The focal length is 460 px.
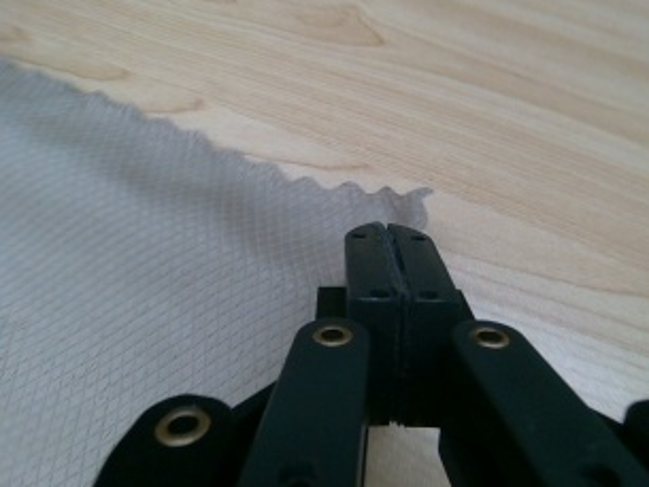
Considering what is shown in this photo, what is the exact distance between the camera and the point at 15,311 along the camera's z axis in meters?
0.132

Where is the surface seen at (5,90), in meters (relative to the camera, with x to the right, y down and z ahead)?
(-0.115, -0.056, 0.173)

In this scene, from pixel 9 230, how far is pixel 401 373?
5.13 inches

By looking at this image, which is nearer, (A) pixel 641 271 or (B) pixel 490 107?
(A) pixel 641 271

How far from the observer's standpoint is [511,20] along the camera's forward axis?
19.6 cm

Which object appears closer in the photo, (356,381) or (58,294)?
(356,381)

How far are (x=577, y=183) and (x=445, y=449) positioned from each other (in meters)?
0.116

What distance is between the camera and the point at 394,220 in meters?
0.140

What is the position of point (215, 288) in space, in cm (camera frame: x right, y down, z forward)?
(-2.7, 1.1, 11.8)

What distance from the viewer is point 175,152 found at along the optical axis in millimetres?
156

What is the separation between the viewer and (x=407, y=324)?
0.255ft

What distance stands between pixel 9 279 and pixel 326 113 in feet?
0.370

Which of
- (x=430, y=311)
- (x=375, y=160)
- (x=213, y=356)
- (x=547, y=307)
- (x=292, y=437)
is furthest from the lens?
(x=375, y=160)

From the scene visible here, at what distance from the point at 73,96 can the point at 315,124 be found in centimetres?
8.9

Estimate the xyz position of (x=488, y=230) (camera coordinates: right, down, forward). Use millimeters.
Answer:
(52, -4, 145)

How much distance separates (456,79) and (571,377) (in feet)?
0.380

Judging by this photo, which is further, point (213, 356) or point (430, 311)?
point (213, 356)

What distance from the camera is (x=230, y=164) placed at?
0.155 meters

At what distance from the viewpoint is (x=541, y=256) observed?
0.141 m

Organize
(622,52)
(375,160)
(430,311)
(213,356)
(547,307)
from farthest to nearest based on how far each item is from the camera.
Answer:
1. (622,52)
2. (375,160)
3. (547,307)
4. (213,356)
5. (430,311)

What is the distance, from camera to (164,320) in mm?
112

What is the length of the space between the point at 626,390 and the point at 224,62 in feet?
0.572

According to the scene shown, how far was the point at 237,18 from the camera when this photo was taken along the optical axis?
19.5 centimetres
